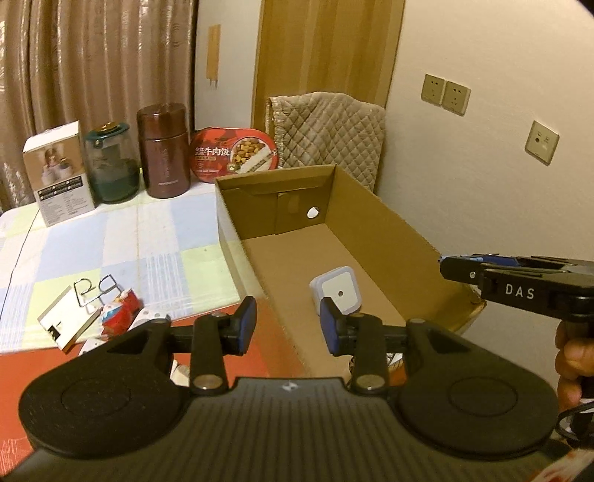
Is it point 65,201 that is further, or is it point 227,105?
point 227,105

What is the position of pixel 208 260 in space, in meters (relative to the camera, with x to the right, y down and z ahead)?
(-0.133, 0.040, 0.439)

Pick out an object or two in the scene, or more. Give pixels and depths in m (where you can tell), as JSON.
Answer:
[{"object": "small red carton", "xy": [120, 313], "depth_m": 0.293}, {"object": "white square night light", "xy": [336, 293]}, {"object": "white flat box", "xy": [67, 322], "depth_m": 0.294}, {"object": "open cardboard box", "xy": [393, 229], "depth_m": 0.369}, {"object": "wire puzzle", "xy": [95, 289]}, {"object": "white carton", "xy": [59, 170], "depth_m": 0.403}]

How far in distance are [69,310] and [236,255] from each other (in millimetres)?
285

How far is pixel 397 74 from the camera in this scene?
79.1 cm

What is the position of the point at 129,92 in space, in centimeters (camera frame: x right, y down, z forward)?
(-79.2, -71.1, 107.2)

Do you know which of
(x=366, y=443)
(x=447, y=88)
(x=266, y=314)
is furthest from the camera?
(x=447, y=88)

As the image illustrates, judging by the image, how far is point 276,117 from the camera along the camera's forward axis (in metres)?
0.652

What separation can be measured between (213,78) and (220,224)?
75.5 cm

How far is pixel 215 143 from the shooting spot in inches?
23.22

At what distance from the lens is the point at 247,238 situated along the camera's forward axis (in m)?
0.485

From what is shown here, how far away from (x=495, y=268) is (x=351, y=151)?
73.8 cm

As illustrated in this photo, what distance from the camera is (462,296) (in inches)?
10.75

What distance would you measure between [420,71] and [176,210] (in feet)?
2.725

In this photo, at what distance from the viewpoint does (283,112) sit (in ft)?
2.154

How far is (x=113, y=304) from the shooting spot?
29.6 centimetres

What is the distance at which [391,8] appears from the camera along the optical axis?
0.628m

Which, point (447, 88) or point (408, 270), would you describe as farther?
point (447, 88)
